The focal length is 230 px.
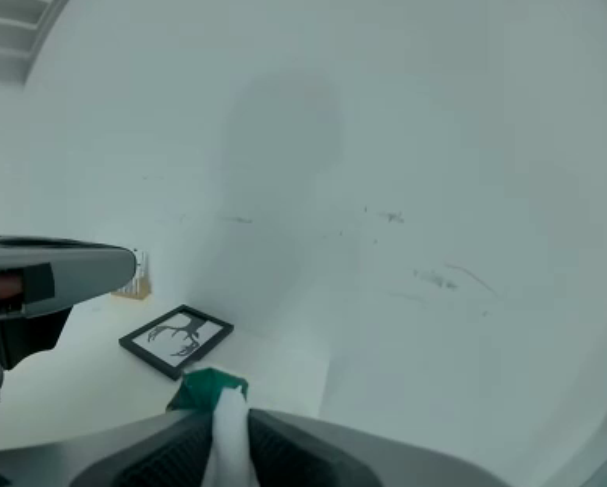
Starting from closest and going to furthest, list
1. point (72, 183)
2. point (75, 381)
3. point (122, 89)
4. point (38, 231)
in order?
point (75, 381) → point (122, 89) → point (72, 183) → point (38, 231)

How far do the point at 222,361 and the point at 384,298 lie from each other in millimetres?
310

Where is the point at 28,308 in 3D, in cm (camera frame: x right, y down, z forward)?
(-12.0, 2.2, 5.6)

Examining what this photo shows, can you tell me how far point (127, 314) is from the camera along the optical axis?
16.05 inches

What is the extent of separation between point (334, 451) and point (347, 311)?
14.86 inches

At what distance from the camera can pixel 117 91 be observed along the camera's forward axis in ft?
1.451

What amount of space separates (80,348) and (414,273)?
0.606 metres

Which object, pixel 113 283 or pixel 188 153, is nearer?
pixel 113 283

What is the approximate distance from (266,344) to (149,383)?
245mm

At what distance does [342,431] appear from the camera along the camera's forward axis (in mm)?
75

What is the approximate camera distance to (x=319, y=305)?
437 mm

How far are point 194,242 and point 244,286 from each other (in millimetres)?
147

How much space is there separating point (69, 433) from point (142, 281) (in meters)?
0.401

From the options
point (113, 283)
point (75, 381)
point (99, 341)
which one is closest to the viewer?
point (113, 283)

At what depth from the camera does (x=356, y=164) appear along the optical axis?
395mm

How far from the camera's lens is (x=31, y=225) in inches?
23.64

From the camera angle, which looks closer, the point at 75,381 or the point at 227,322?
the point at 75,381

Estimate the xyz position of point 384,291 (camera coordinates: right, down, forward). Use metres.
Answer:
(0.142, 0.078, 0.411)

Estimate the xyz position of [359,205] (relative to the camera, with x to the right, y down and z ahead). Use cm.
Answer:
(9.2, -6.3, 40.3)

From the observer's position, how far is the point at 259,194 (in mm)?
433

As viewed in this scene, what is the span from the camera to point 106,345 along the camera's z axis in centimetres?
30.0

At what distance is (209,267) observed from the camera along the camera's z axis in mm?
471

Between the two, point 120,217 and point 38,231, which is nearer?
point 120,217
